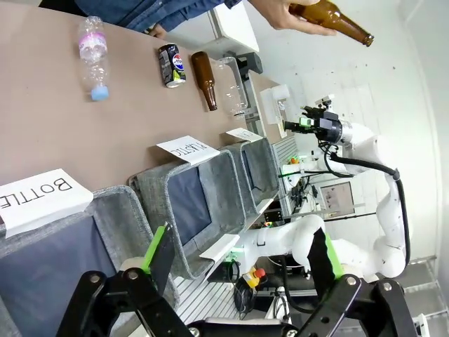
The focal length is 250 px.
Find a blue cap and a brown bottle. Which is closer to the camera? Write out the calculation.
Blue cap: pixel (99, 94), depth ≈ 45.7 cm
Brown bottle: pixel (200, 59), depth ≈ 78.1 cm
Compare the depths: 45.7 < 78.1
Closer to the camera: blue cap
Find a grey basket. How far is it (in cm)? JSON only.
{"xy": [219, 179], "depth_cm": 68.9}
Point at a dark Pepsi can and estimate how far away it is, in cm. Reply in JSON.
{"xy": [172, 67], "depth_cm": 64.9}
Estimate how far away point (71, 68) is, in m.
0.416
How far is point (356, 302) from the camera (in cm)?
8.5
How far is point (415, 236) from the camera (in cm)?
238.0
